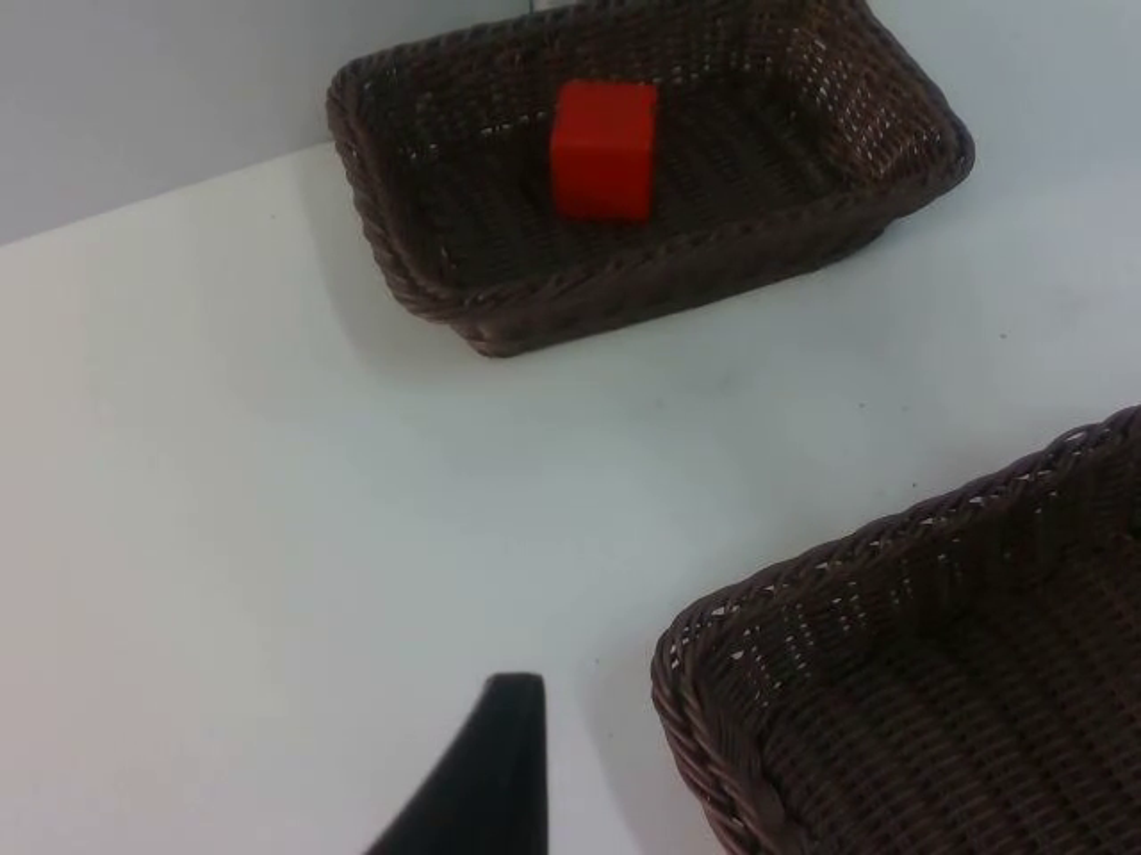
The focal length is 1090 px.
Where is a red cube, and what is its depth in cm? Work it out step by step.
Position in the image: (601, 148)
Opposite edges: (598, 220), (605, 83)
Apparent size = sqrt((605 - 598)**2 + (220 - 83)**2) = 137 px
Physical size ~ 6.8 cm
Distance from the camera = focal length * physical size / apparent size = 1090 * 6.8 / 137 = 54.1 cm
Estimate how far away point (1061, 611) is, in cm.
46.0
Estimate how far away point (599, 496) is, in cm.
50.9
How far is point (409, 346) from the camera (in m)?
0.561
